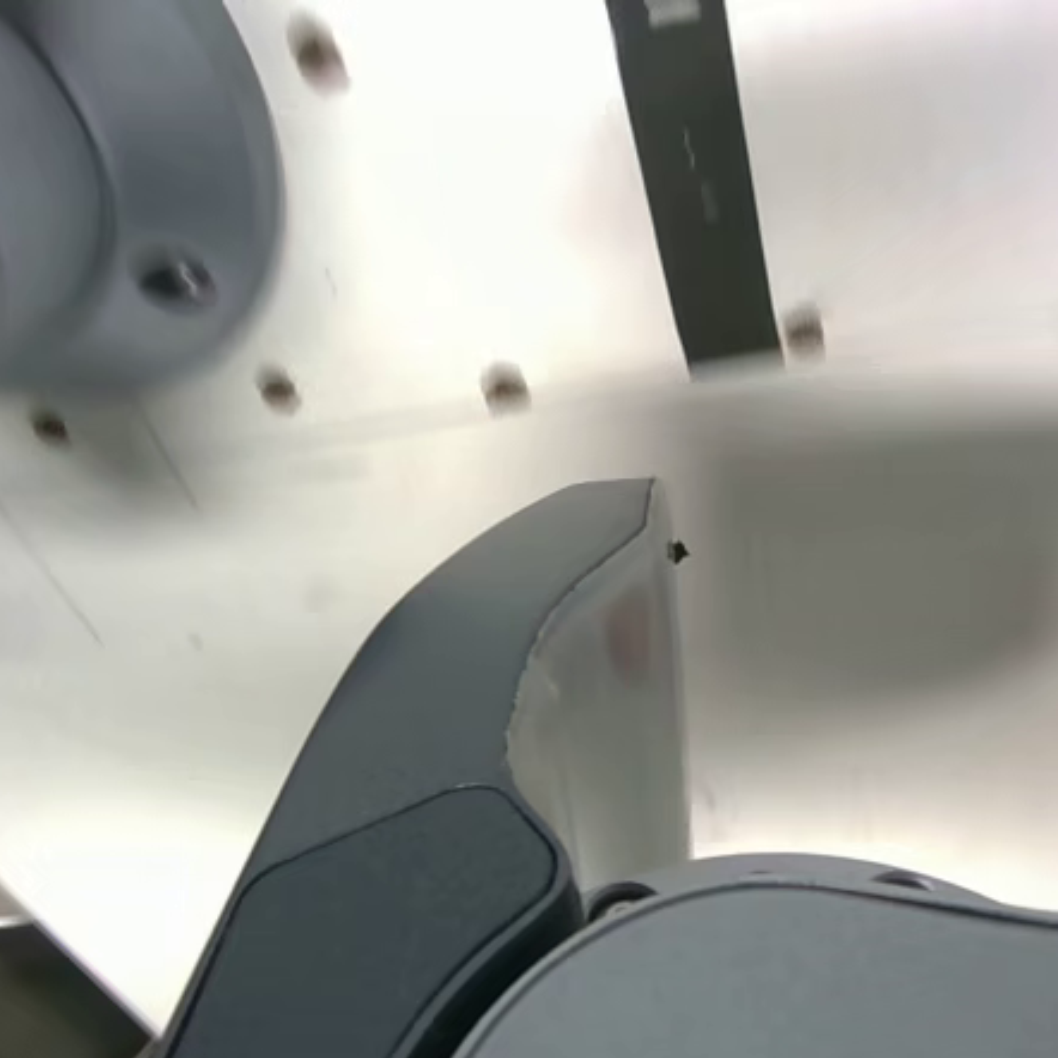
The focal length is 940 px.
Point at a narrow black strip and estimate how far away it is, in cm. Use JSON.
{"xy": [671, 41], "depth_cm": 16.0}
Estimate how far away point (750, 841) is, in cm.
29.4
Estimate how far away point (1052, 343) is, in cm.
18.9
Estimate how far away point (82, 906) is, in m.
0.343
